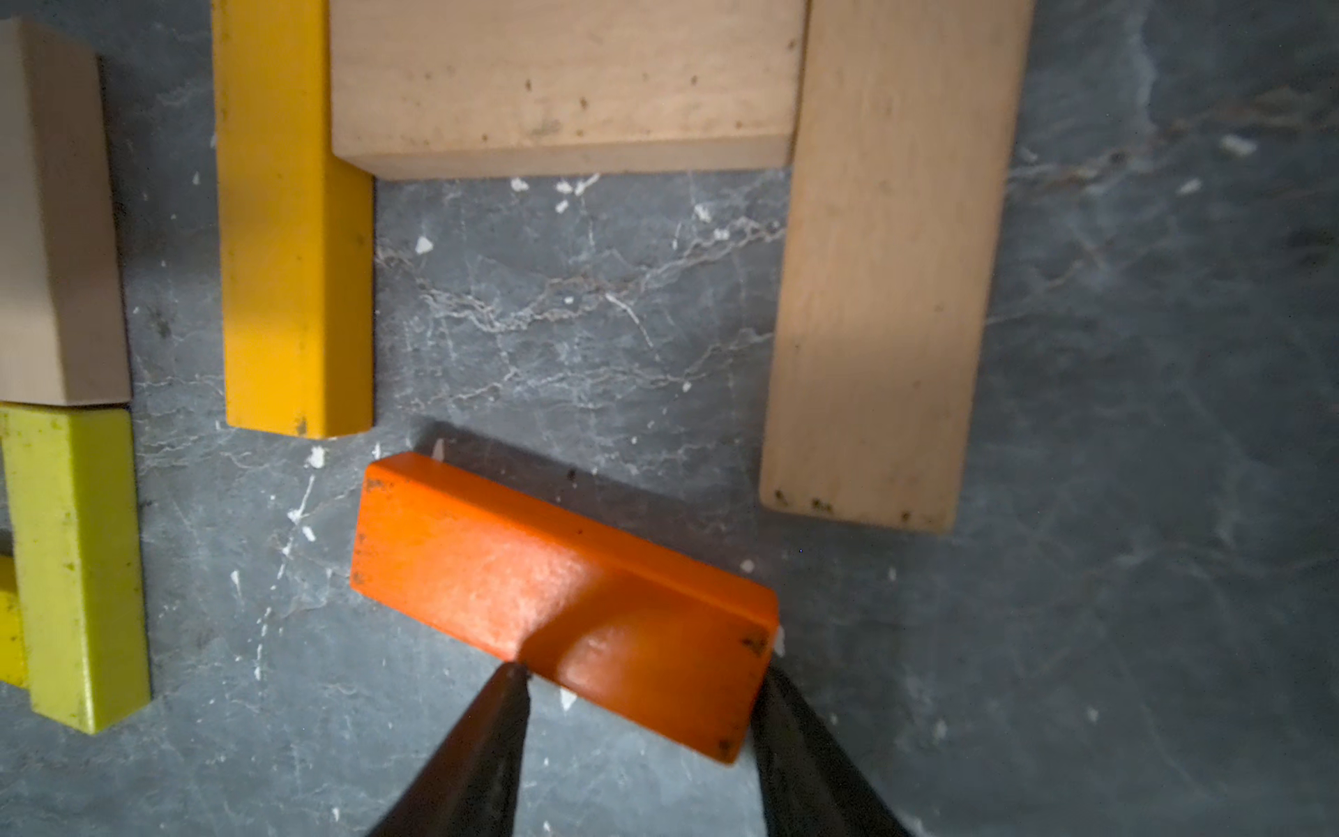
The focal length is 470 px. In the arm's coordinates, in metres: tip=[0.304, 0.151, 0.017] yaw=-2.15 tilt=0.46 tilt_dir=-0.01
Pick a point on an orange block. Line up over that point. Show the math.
Orange block: pixel (551, 579)
Going straight down, the gripper lands at: (648, 686)
Offset right in the image ≈ -0.017 m
Offset up in the image ≈ 0.022 m
Image right, in the arm's axes = (cos(yaw), sin(yaw)) = (cos(-2.15), sin(-2.15)) = (-0.547, -0.837)
Image up, in the arm's axes = (-sin(yaw), cos(yaw)) = (0.837, -0.547)
Move = offset right × image right + offset up × image up = -0.017 × (-0.547, -0.837) + 0.022 × (0.837, -0.547) = (0.028, 0.002) m
Target = tip + move = (0.304, 0.151) + (0.028, 0.002) = (0.332, 0.153) m
Length of the move = √(0.028² + 0.002²) = 0.028 m
Lined up before moving (within 0.02 m)? 0.028 ≥ 0.02, so no
